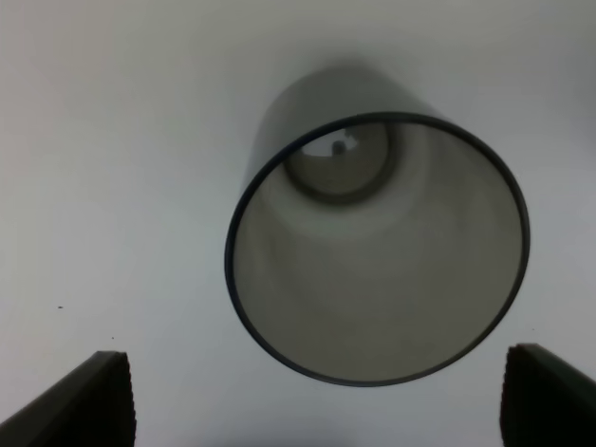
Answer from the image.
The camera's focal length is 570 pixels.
Of the pair point (521,15) and point (540,233), the one farther out is point (540,233).
In this image, the depth of point (568,101) is roughly 22.4 centimeters.
Looking at point (176,152) and point (582,309), the camera sits closer to point (176,152).
